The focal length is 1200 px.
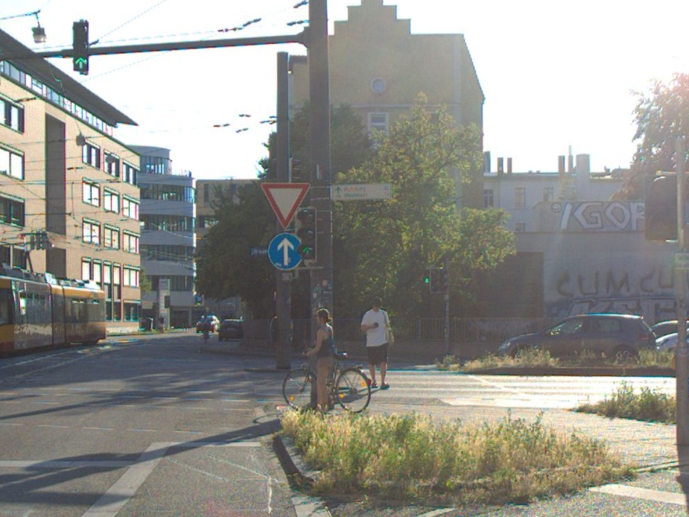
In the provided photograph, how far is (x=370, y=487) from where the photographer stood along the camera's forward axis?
10.1 m

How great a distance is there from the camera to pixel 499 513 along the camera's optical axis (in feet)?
29.6

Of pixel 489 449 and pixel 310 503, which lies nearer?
pixel 310 503

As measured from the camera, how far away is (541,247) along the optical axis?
180ft

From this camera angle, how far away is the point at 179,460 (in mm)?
12457

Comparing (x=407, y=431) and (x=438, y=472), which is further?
(x=407, y=431)

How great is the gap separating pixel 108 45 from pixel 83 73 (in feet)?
2.41

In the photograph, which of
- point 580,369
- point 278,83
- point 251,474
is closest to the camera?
point 251,474

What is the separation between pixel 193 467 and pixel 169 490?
173 cm

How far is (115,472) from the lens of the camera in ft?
36.9

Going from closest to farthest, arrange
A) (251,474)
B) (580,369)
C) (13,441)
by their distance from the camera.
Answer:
(251,474), (13,441), (580,369)

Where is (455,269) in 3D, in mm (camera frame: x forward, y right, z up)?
(47927, 4426, -406)

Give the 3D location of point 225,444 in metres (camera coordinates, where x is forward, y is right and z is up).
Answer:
(14.04, -1.39, -2.08)

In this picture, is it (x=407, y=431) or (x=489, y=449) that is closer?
(x=489, y=449)

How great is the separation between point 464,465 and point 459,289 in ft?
120

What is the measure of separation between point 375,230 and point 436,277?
14.1 feet

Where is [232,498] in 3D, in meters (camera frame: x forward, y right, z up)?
(9.66, -0.90, -1.85)

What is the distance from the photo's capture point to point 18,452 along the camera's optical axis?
13.0 metres

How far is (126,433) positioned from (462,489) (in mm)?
6517

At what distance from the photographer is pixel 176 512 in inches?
351

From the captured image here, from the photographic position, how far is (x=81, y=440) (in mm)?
14289

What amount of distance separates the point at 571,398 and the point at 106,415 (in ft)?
27.1

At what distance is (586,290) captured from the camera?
54730 mm
